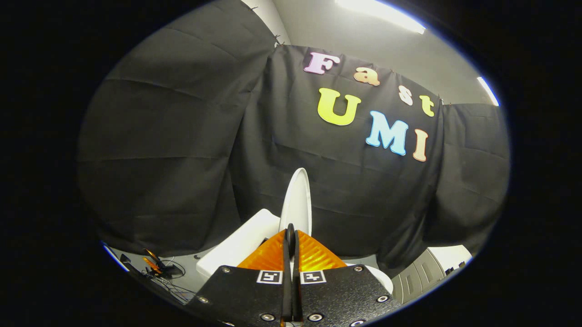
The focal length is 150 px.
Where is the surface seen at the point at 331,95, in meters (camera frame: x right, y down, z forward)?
(0.276, -0.662, 1.002)

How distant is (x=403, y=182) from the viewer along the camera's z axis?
97.0 cm

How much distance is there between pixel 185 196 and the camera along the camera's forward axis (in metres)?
0.627

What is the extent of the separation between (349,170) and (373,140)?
326mm

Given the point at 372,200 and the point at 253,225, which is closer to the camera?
the point at 253,225

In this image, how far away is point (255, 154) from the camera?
981 mm

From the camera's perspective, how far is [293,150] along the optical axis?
1.004m

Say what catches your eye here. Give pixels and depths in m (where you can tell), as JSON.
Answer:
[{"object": "toilet lid", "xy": [298, 199]}, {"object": "white cistern", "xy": [236, 245], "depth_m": 0.259}]

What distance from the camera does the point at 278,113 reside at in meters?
0.988

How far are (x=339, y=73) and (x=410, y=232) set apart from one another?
1.802m

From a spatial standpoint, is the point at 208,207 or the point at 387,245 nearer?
the point at 208,207

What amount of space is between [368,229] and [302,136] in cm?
98.9

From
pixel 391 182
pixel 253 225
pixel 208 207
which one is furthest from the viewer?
pixel 391 182

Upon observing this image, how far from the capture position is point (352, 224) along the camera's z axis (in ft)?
3.316

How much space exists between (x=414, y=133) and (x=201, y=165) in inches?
63.52

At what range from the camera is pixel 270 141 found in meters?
1.004

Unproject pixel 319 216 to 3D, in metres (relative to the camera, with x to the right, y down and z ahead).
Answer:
(0.170, 0.384, 1.010)

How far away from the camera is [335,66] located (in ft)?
3.311
